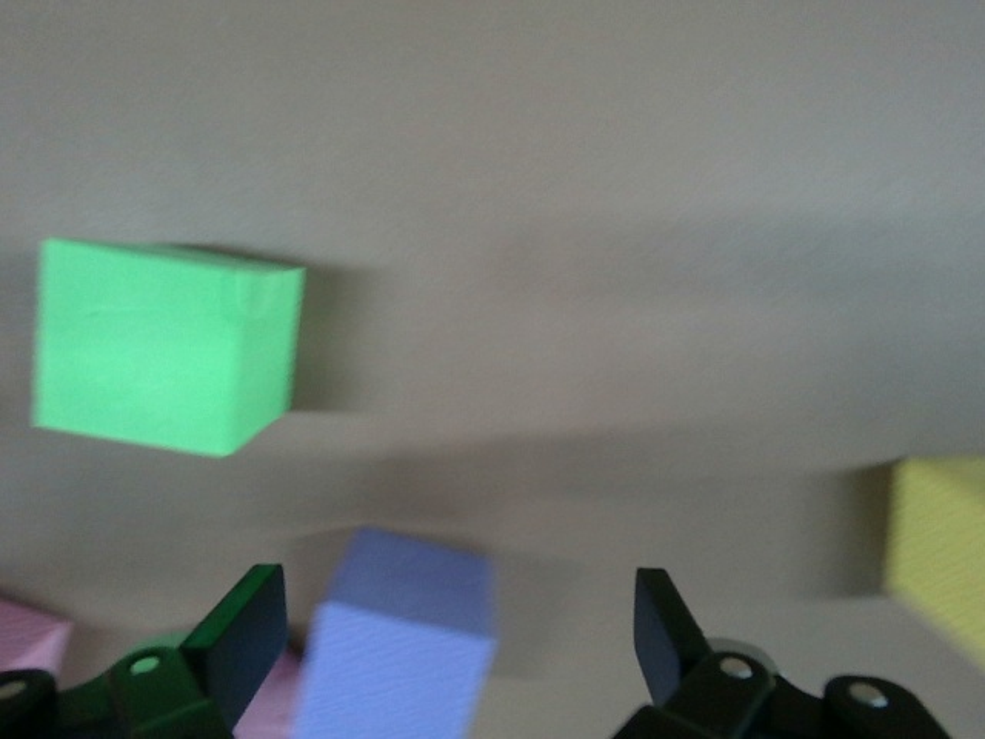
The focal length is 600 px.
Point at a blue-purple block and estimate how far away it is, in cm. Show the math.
Location: (402, 639)
Endpoints: (312, 629), (490, 662)
Apparent span = √((490 − 312)² + (662 − 629)²) = 181 px
Actual span ≈ 6.2 cm
Distance from the camera = focal length × actual span / apparent span = 600 × 6.2 / 181 = 20.6 cm
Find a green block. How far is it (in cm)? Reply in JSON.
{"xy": [165, 342], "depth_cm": 18.4}
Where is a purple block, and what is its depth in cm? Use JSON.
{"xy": [33, 635], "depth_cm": 25.4}
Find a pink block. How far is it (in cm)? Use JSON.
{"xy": [271, 716], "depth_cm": 24.4}
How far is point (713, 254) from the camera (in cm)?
23.7
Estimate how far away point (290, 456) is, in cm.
25.2
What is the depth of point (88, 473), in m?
0.253
